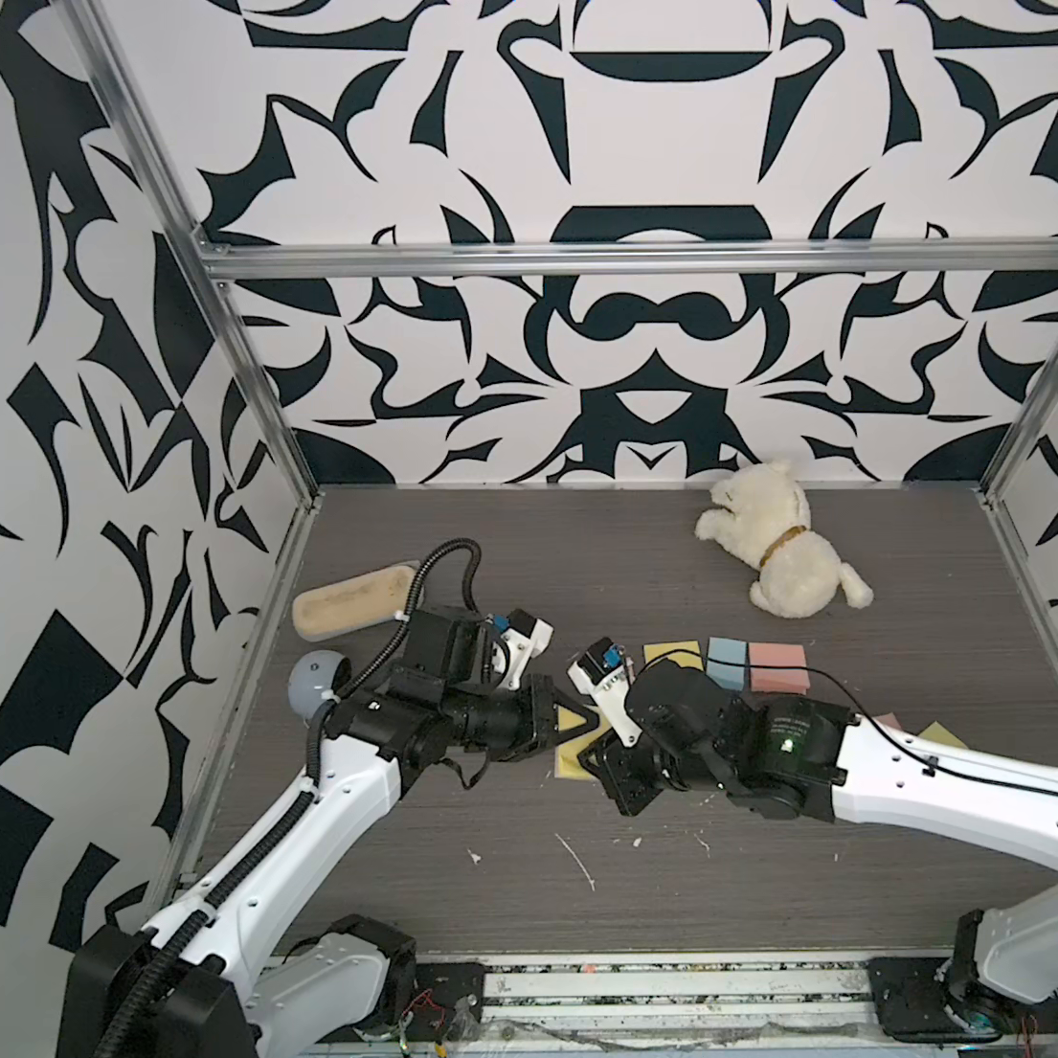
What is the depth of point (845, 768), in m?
0.497
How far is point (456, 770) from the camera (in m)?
0.646
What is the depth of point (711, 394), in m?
1.133
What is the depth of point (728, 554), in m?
1.078
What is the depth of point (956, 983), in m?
0.662
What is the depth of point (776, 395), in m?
1.132
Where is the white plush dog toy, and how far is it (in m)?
(761, 515), 1.054 m
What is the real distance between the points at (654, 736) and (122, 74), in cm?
88.8
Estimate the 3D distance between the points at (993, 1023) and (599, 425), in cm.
88.9
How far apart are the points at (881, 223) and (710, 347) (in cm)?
27.2
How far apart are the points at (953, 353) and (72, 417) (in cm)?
111.3
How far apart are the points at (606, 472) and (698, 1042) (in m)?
0.833
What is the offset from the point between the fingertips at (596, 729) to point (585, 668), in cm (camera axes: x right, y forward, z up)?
-0.6, -11.1, 8.0
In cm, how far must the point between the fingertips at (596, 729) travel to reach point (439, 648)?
21.5
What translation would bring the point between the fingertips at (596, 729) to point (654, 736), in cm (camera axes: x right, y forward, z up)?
5.2, -21.1, 4.3
